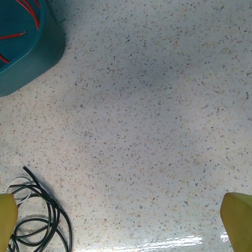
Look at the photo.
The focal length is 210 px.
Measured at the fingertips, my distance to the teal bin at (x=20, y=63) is 7.9 inches.
